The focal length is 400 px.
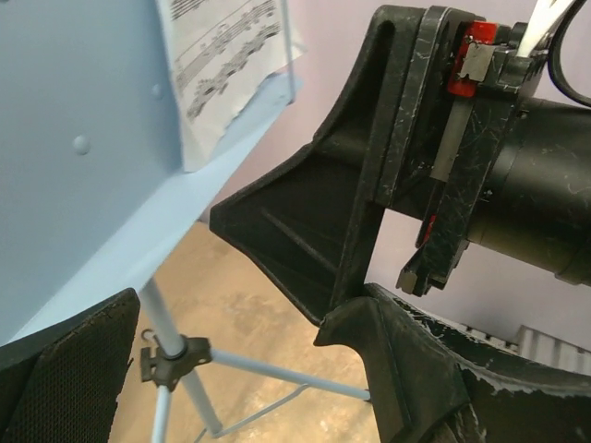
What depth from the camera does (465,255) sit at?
0.613m

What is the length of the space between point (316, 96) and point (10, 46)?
1.518ft

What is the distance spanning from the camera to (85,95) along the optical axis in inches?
6.96

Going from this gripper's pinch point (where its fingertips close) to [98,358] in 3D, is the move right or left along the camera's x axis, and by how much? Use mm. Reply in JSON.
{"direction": "left", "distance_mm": 38}

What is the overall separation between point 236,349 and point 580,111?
60.7cm

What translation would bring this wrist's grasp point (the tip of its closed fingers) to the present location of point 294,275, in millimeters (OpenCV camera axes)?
(16, -5, 12)

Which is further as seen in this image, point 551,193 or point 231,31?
point 231,31

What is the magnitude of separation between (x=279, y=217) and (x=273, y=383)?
0.512m

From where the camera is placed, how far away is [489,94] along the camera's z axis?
4.59 inches

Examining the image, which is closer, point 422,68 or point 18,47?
point 422,68

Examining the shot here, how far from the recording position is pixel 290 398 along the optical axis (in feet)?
1.914

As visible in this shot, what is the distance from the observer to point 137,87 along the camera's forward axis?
8.17 inches

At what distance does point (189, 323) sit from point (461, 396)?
674 millimetres

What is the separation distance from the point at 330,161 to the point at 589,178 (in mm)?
77

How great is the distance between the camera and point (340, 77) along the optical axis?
1.758 feet

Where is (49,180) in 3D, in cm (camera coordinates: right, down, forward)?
(-10.4, -1.7, 16.1)

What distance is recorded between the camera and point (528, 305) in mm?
619

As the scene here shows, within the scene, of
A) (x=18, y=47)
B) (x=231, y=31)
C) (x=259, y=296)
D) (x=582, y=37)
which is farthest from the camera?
(x=259, y=296)

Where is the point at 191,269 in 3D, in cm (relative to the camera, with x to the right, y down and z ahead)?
(-21.0, 9.5, 78.6)

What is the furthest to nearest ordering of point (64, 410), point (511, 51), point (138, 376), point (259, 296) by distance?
point (259, 296) → point (138, 376) → point (511, 51) → point (64, 410)

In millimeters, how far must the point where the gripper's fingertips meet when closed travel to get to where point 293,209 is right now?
35

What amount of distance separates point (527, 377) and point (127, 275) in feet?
0.538

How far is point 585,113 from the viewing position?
0.130 metres

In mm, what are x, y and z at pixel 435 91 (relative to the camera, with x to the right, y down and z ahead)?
(39, -36, 113)

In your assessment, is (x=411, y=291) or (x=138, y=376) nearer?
(x=411, y=291)

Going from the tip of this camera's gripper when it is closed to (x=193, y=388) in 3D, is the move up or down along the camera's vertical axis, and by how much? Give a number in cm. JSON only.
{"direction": "down", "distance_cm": 16.1}

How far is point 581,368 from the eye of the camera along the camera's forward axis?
1.971 ft
